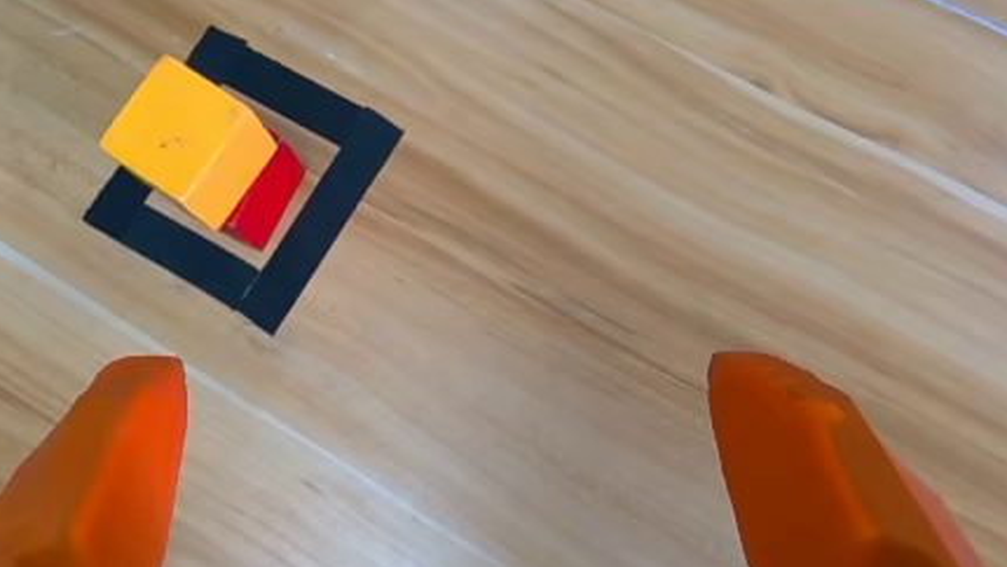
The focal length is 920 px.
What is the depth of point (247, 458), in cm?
37.0
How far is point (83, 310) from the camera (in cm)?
38.9
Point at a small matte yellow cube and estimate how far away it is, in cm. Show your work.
Position in the image: (186, 134)
Endpoints: (132, 98), (251, 182)
Apparent span = sqrt((251 - 132)^2 + (182 - 98)^2) = 146 px
True span ≈ 4.9 cm
Depth = focal length * true span / apparent span = 920 * 4.9 / 146 = 30.9 cm
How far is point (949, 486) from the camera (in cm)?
33.8
